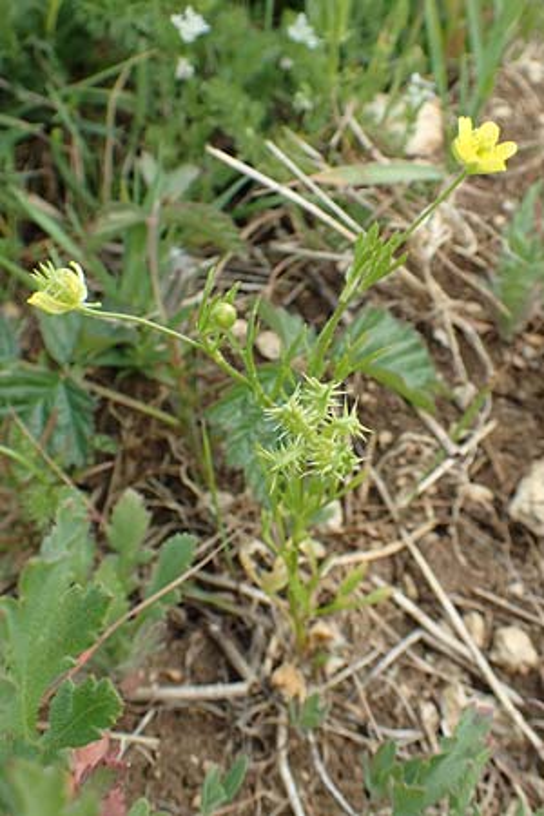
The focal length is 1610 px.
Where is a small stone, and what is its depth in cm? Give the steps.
Pixel: (514, 650)
Edges: (497, 630), (530, 670)
Size in the image = √((530 − 497)² + (670 − 630)²) = 52 px
Physical size ≈ 1.7 cm
Distance = focal length × physical size / size in the image = 1610 × 1.7 / 52 = 52.6 cm
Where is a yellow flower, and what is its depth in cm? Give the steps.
Pixel: (60, 289)
Edges: (35, 280), (98, 303)
Size in the image = √((98 − 35)² + (303 − 280)²) = 67 px
Physical size ≈ 1.7 cm
Distance = focal length × physical size / size in the image = 1610 × 1.7 / 67 = 40.9 cm
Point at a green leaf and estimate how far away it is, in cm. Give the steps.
Pixel: (379, 174)
Edges: (314, 176), (443, 171)
Size in the image = √((443 − 314)² + (176 − 171)²) = 129 px
Physical size ≈ 4.5 cm
Distance = focal length × physical size / size in the image = 1610 × 4.5 / 129 = 56.2 cm
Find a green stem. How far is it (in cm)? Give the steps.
Pixel: (140, 323)
Edges: (82, 307), (200, 343)
Size in the image = √((200 − 82)² + (343 − 307)²) = 123 px
Physical size ≈ 3.0 cm
Distance = focal length × physical size / size in the image = 1610 × 3.0 / 123 = 39.3 cm
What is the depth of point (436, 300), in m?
0.597
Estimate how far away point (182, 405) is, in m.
0.543
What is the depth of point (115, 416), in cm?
56.0
